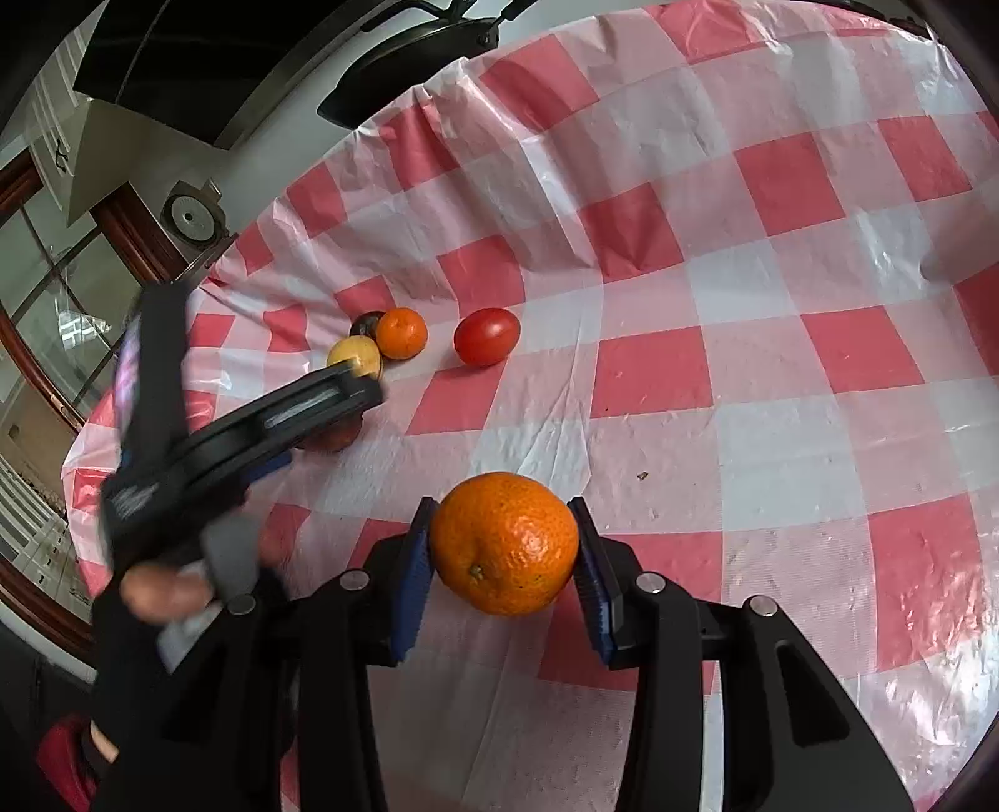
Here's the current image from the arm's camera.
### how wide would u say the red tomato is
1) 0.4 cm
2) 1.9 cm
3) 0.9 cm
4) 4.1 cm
4

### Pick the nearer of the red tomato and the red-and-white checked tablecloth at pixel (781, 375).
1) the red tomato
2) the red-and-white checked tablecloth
2

